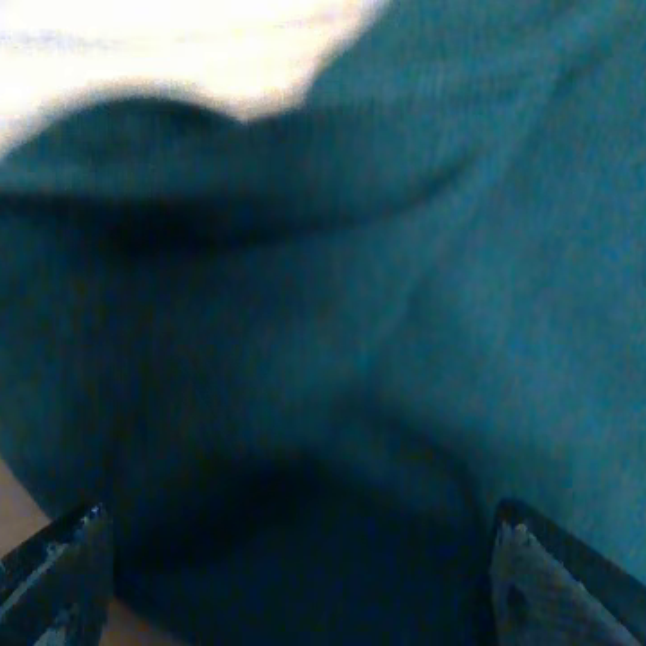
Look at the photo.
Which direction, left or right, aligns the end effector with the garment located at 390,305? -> right
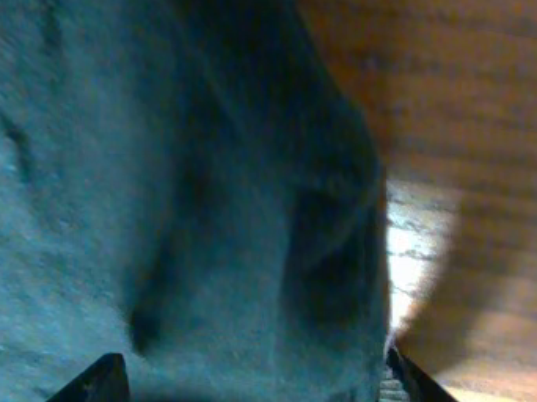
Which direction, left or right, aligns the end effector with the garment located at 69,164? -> left
